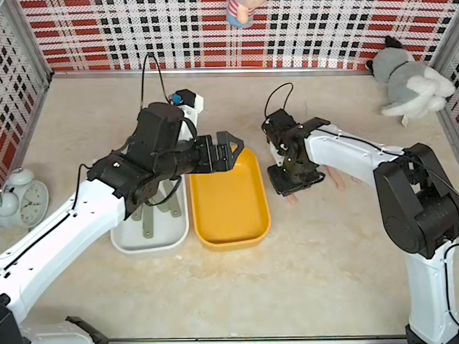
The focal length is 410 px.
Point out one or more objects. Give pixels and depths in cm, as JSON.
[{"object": "grey white plush toy", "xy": [416, 90], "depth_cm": 104.1}]
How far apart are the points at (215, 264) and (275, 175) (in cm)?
22.7
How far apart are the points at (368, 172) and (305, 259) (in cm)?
36.6
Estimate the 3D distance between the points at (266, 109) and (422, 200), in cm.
35.9
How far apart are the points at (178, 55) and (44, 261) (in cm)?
87.9
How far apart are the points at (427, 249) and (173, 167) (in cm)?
38.0
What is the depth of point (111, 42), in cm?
120.6
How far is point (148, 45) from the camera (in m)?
1.228
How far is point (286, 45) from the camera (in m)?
1.237
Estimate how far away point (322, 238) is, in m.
0.910
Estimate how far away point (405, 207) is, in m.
0.544
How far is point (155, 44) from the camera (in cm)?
122.0
